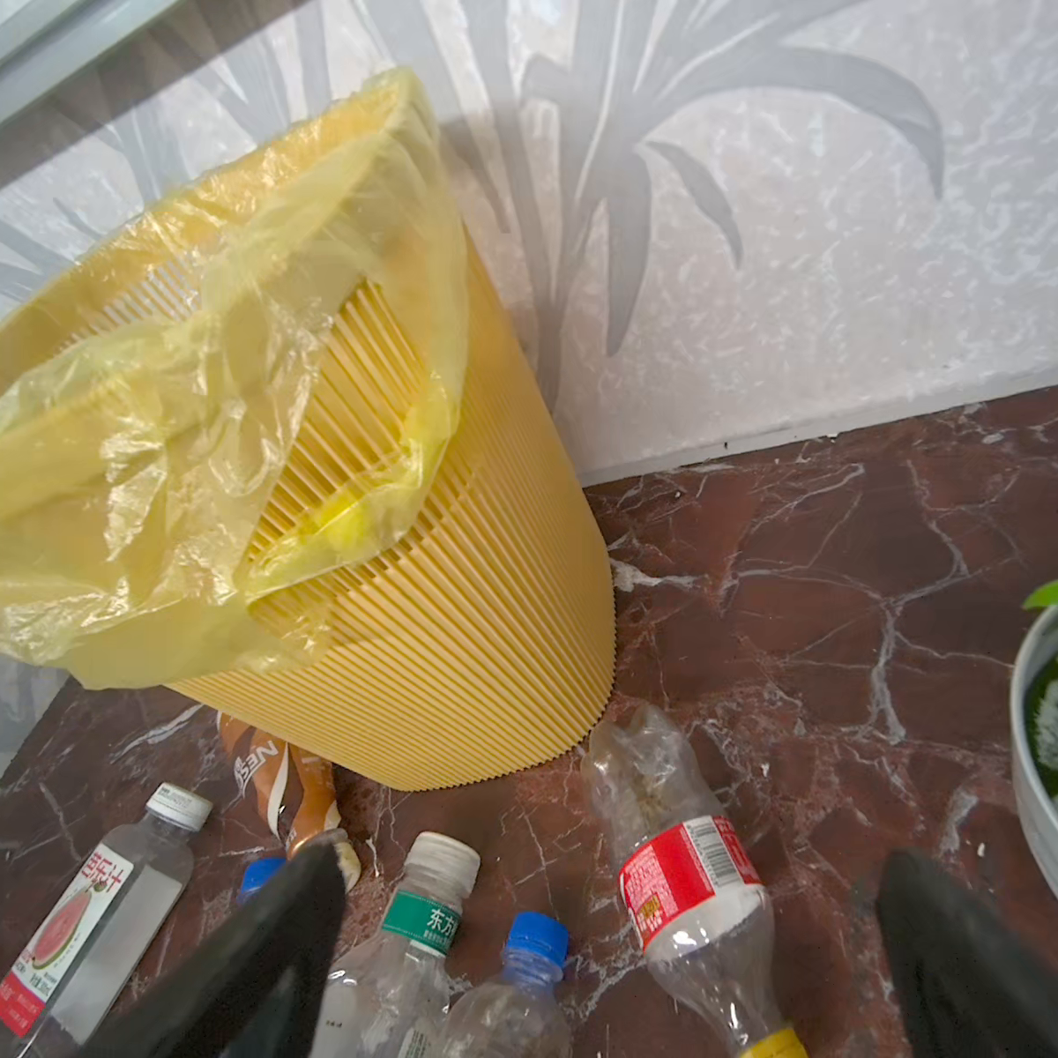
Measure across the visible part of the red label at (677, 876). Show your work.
Physical size ~ 5.7 cm
Edge pixels: (626, 906), (739, 842)
Size in the image = sqrt((739 - 626)**2 + (906 - 842)**2) = 130 px
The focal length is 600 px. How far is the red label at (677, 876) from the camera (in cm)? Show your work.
Distance = focal length * physical size / size in the image = 600 * 5.7 / 130 = 26.3 cm
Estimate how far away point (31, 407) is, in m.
0.157
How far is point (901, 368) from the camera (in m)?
0.457
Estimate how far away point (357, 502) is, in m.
0.204
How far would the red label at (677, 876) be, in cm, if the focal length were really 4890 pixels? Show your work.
Distance = focal length * physical size / size in the image = 4890 * 5.7 / 130 = 214.4 cm
